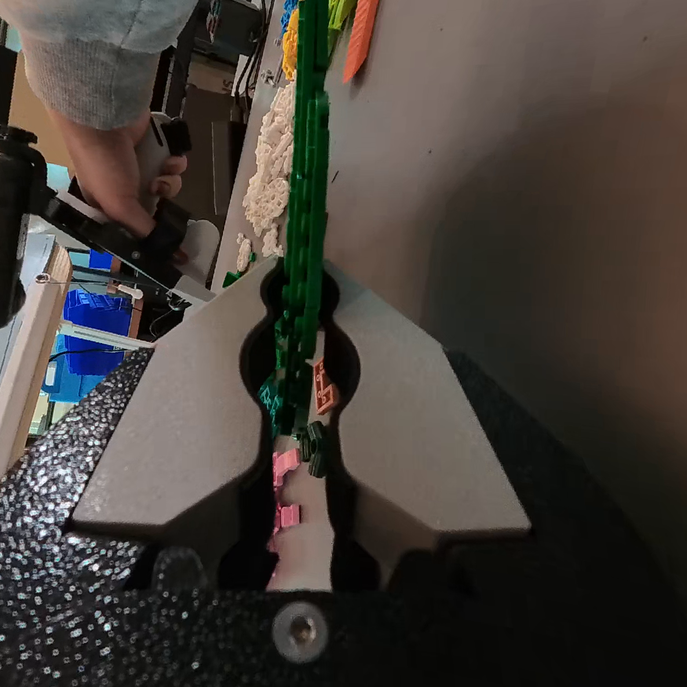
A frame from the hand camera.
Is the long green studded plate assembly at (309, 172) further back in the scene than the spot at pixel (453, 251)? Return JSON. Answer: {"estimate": false}
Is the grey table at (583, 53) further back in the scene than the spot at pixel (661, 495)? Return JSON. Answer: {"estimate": true}
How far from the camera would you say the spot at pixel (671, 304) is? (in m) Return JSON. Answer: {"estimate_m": 0.092}
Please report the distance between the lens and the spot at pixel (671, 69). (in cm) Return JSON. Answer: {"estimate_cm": 9.6}
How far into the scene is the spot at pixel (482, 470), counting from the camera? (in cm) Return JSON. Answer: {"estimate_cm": 7.6}
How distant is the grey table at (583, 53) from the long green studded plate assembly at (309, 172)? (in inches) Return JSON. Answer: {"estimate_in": 2.9}
